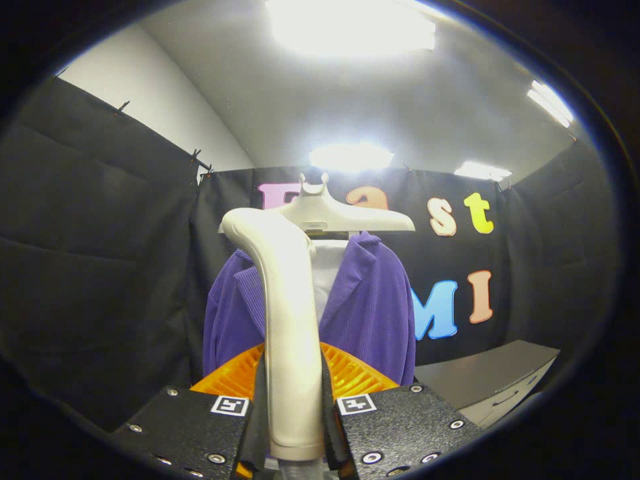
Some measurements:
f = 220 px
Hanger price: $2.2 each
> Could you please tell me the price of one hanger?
$2.2 each
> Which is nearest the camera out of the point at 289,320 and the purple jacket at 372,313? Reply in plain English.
The point at 289,320 is closer to the camera.
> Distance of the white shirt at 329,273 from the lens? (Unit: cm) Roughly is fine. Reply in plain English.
The depth is 35 centimeters.
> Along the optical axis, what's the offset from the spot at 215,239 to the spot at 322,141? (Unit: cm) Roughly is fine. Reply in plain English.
Roughly 174 centimeters farther from the camera.
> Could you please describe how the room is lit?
Brightly, by ceiling lights.
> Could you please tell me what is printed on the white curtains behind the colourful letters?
The curtains are actually black.
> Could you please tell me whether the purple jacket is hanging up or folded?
The purple jacket is hanging up.
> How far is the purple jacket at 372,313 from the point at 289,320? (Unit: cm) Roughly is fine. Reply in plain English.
I'd say 24 centimeters.
